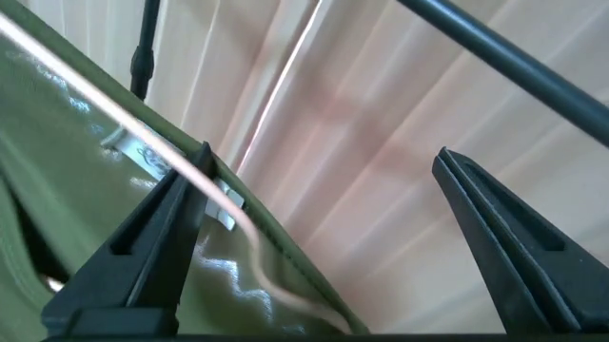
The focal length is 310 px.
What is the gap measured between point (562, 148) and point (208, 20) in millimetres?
665

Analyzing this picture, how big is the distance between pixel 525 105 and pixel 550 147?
3.01 inches

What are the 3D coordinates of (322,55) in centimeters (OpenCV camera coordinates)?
(3.4, -21.1, 55.9)

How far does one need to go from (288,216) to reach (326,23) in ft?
1.651

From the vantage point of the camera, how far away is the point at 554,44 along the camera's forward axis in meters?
0.402

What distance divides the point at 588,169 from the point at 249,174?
0.683 meters

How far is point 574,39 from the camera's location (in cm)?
39.0

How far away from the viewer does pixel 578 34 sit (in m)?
0.386

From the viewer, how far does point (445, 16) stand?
241 mm

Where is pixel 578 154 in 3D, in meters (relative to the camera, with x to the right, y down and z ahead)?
(0.404, -0.025, 0.449)

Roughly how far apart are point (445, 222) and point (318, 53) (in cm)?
41.5

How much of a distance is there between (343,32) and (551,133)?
35.7 cm

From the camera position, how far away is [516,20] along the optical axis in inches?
16.09

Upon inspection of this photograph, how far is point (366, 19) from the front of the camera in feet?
1.628

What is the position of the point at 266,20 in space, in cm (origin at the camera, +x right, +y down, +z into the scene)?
(-6.9, -28.3, 57.4)

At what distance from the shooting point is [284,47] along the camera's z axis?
0.587 meters

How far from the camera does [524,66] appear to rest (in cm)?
22.1

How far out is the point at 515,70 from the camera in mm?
225
